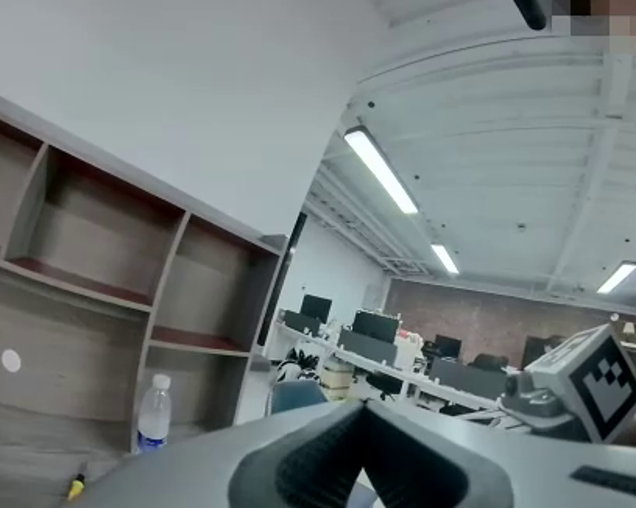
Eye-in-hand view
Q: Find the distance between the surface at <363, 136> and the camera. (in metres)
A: 1.709
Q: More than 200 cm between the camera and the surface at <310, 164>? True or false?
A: False.
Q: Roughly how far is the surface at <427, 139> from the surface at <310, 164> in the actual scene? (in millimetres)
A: 1748
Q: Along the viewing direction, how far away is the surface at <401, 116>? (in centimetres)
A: 191.7
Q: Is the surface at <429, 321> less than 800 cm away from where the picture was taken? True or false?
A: True.
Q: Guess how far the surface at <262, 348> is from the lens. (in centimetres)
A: 348.3
